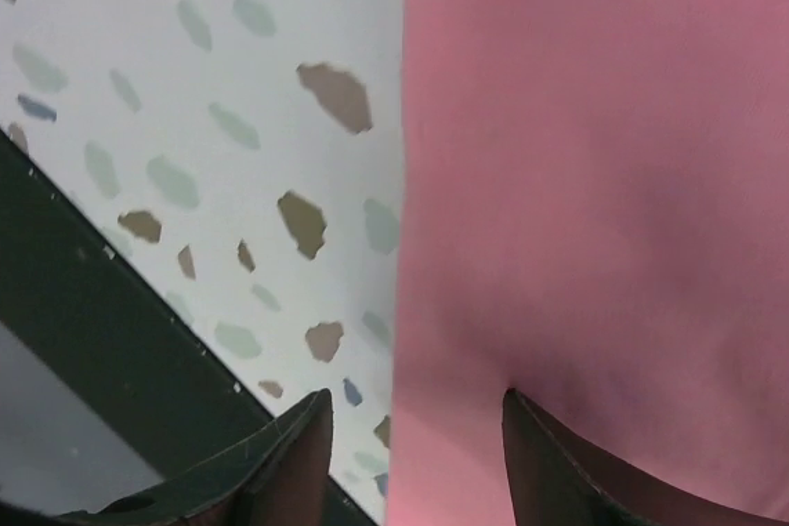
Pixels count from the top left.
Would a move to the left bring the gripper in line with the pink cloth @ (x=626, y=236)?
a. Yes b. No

b

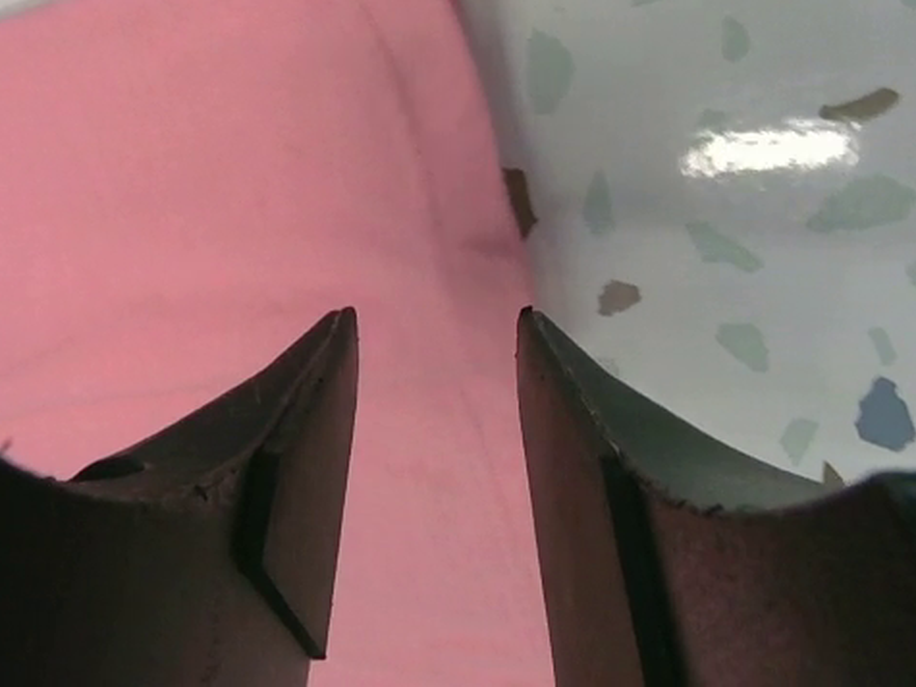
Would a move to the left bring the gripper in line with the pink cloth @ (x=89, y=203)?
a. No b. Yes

b

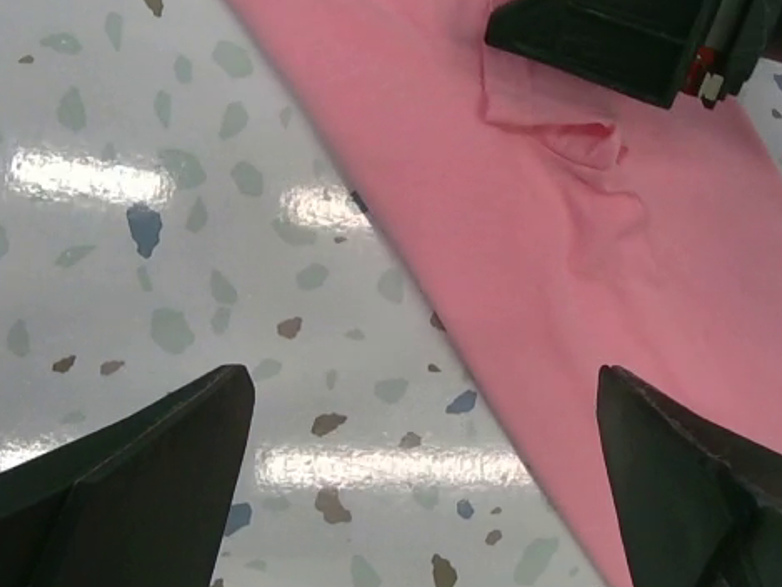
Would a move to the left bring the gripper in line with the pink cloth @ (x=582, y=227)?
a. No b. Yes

a

